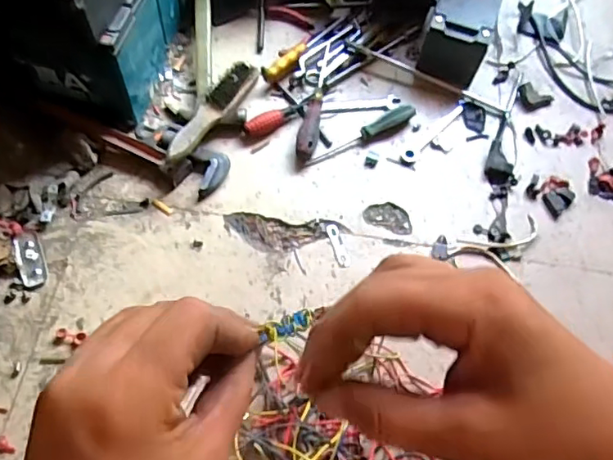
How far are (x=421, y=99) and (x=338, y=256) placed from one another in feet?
1.039

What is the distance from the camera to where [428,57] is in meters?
0.904

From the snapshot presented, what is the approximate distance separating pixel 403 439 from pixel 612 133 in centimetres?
86.7

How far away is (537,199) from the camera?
2.739ft

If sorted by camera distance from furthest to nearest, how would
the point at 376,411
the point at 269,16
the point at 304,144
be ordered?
the point at 269,16 → the point at 304,144 → the point at 376,411

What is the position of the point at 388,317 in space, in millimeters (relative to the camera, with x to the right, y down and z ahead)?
(30, 32, 206)

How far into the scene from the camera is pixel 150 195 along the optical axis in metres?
0.804

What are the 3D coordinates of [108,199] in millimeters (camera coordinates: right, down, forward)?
(-282, -44, 795)

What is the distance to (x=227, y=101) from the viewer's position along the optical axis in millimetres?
825

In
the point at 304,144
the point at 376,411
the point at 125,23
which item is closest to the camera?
the point at 376,411

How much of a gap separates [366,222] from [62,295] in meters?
0.422

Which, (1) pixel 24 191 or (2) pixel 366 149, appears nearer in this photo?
(1) pixel 24 191

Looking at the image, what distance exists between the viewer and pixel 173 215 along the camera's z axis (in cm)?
78.6

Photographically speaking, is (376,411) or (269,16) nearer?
(376,411)

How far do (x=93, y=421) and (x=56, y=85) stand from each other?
2.417ft

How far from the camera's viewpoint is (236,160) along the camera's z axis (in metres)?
0.836

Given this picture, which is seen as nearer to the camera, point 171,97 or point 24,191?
point 24,191

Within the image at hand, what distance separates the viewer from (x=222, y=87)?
0.835 meters

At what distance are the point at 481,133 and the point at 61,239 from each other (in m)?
0.645

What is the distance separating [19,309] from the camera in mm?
712

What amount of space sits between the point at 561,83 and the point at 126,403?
957mm

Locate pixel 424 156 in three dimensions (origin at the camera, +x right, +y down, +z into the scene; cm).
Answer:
(18.3, -11.4, 86.4)

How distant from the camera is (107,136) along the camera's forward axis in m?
0.823
